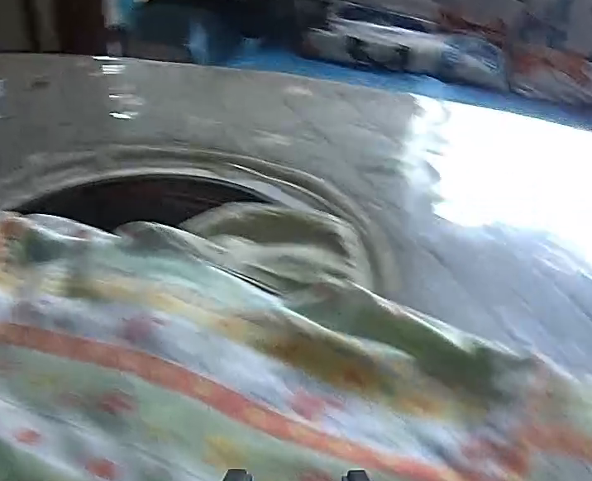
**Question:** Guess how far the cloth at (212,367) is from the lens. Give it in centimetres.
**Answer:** 22.9 cm

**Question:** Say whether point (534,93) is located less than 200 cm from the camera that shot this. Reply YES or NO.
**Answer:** YES

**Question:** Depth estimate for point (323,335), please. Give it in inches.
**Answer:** 9.7 in

